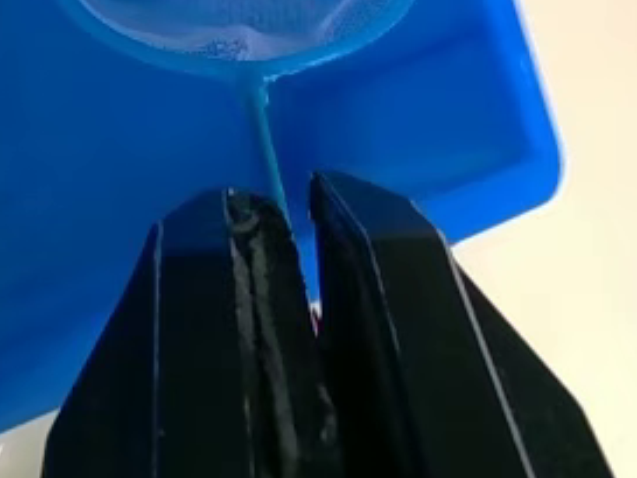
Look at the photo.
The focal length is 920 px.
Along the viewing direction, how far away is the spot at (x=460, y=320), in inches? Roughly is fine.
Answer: approx. 3 inches
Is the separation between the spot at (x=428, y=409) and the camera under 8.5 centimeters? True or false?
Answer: true
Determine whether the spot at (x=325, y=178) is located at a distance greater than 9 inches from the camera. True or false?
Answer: false
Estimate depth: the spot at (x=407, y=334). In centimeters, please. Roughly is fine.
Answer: approx. 7 centimeters
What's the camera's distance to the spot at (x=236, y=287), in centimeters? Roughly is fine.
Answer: approx. 7 centimeters
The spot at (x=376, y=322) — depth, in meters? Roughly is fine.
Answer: approx. 0.07 meters
